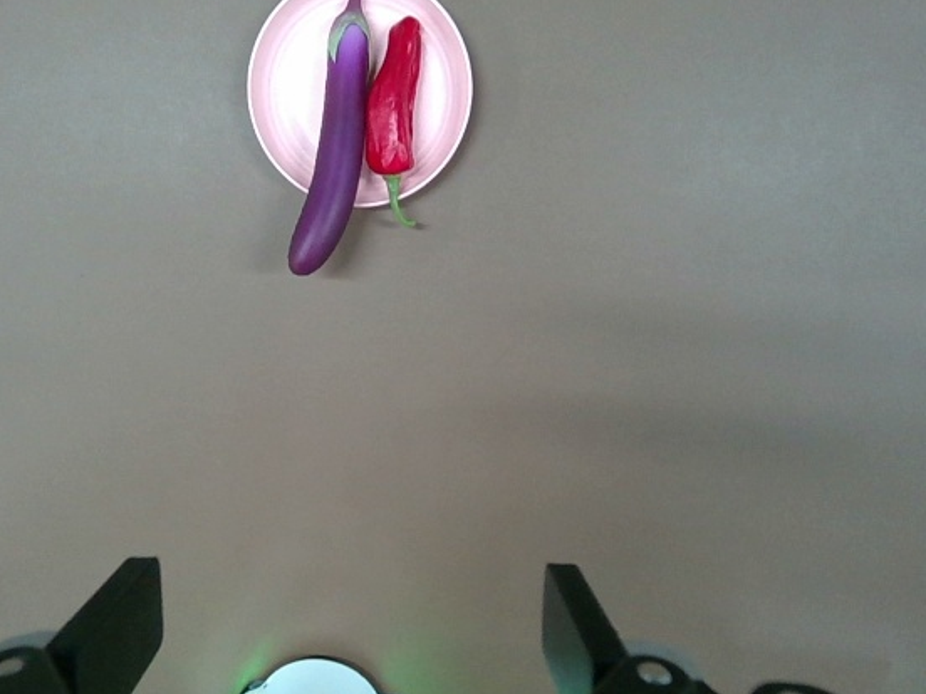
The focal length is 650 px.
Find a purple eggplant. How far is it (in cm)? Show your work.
Position in the image: (329, 148)
Edge pixels: (313, 272), (360, 28)
Size in pixels = √((360 - 313)² + (272 - 28)²) = 248 px
True size ≈ 20.9 cm
Depth = focal length × true size / size in pixels = 650 × 20.9 / 248 = 54.8 cm
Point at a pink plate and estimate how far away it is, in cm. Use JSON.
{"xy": [286, 81], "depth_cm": 58.2}
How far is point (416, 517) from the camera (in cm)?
69.0
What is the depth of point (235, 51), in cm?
58.7
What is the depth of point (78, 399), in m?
0.677
